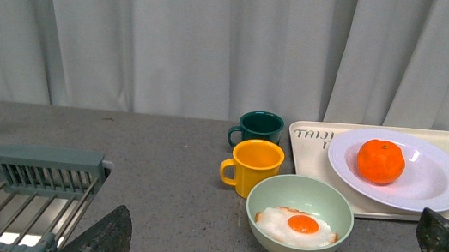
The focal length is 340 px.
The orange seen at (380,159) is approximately 0.07 metres in width.
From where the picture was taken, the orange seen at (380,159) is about 0.54 metres away.
